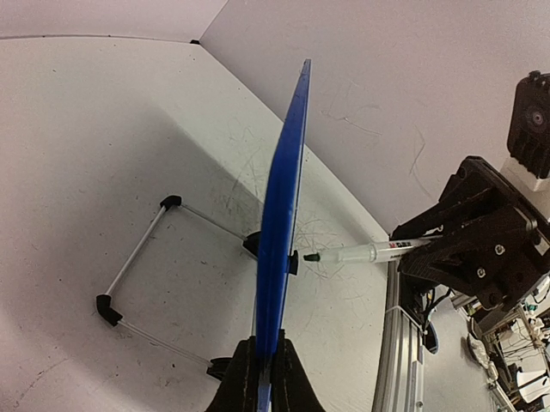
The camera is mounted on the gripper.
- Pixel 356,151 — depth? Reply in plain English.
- Measured from the camera, pixel 356,151 is 678 mm away.
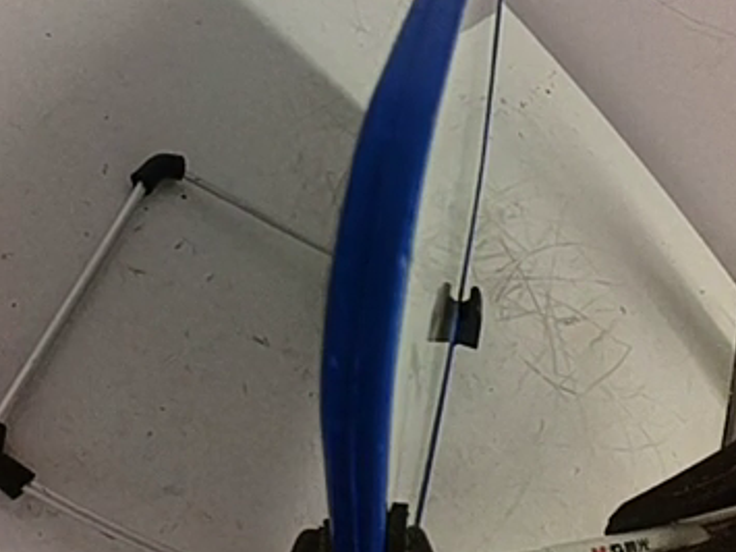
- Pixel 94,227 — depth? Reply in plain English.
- Measured from the camera, pixel 94,227 is 262 mm away.
